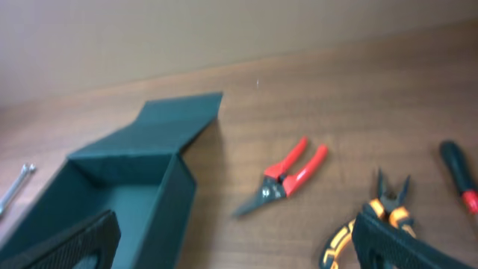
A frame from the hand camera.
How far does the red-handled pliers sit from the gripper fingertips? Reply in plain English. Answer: That's about 252mm.
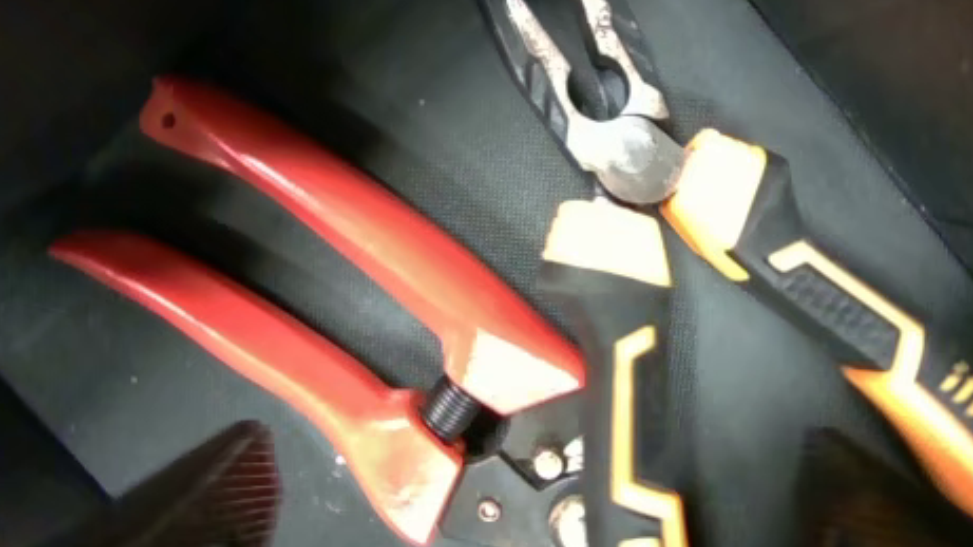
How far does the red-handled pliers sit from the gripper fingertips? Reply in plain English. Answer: That's about 40mm.
